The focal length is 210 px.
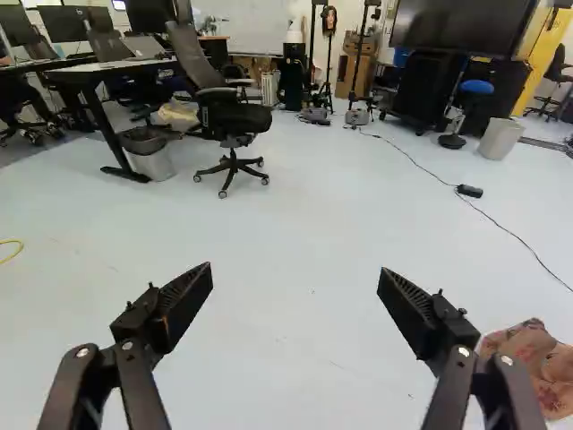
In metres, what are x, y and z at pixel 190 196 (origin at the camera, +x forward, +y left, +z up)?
(1.785, 0.861, 0.225)

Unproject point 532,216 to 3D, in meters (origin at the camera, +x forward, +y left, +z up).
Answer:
(1.685, -1.940, 0.059)

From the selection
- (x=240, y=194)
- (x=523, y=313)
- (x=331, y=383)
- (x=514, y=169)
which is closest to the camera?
(x=331, y=383)

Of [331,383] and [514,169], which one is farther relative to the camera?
[514,169]

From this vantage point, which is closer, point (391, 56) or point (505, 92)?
point (505, 92)

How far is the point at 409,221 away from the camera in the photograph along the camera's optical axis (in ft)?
5.296

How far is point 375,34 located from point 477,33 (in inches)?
105.25

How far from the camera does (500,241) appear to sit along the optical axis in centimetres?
146.1

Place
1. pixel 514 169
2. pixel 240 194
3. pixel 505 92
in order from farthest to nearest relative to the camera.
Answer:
pixel 505 92 > pixel 514 169 > pixel 240 194

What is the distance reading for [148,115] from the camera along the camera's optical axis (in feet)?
8.203

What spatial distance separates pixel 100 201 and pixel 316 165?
192.6 centimetres

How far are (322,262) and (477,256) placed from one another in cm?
100.2

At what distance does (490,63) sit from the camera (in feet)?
8.516

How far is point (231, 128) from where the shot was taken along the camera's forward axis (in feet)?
5.060

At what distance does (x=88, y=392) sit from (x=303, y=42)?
4.808m

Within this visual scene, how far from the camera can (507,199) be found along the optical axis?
1869 mm

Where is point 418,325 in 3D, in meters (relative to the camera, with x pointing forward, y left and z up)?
(0.125, -0.073, -0.060)

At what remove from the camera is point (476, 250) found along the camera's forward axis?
1.394m

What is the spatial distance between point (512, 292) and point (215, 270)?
166.9 cm

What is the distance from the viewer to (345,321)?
40.53 inches

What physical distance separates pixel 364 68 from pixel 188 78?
430.6cm

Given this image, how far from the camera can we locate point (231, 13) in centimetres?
416.0

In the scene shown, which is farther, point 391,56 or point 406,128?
point 391,56
